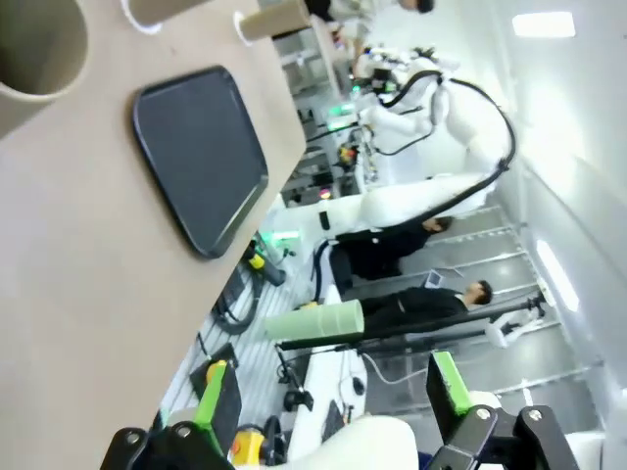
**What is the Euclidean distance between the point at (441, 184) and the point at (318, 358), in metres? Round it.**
approx. 0.64 metres

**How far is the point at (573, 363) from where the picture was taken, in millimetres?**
approx. 2592 millimetres

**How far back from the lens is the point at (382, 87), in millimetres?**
approx. 1011 millimetres

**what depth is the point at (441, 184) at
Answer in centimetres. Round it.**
approx. 92 centimetres

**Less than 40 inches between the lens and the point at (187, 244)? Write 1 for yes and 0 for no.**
1

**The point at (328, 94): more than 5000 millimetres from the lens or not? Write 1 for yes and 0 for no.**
0

